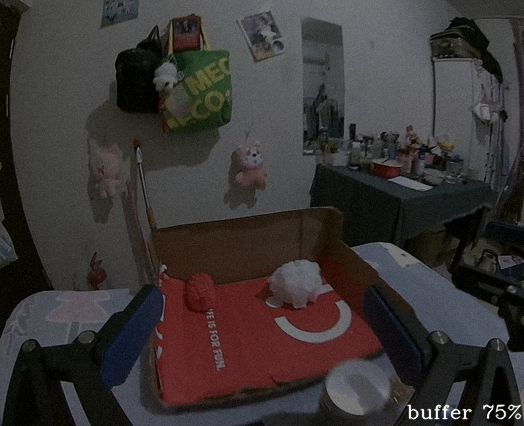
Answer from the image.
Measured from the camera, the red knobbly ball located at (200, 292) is 37.2 centimeters away.
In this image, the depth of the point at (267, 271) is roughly 48.6 centimeters.
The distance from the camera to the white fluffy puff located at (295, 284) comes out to 39.1 centimeters.
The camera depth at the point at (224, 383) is 26.1 centimeters.
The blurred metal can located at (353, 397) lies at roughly 14.0 centimeters from the camera.
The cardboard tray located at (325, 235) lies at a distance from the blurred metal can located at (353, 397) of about 37.3 centimeters.
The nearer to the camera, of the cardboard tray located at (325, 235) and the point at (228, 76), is the cardboard tray located at (325, 235).
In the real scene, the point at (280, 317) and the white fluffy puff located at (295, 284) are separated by 6.1 centimeters, point to point.
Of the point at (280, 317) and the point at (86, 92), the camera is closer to the point at (280, 317).
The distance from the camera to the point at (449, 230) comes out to 144.8 centimeters.
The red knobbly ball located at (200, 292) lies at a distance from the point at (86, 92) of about 120.0 centimeters.
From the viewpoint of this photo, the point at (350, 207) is 116.3 centimeters away.
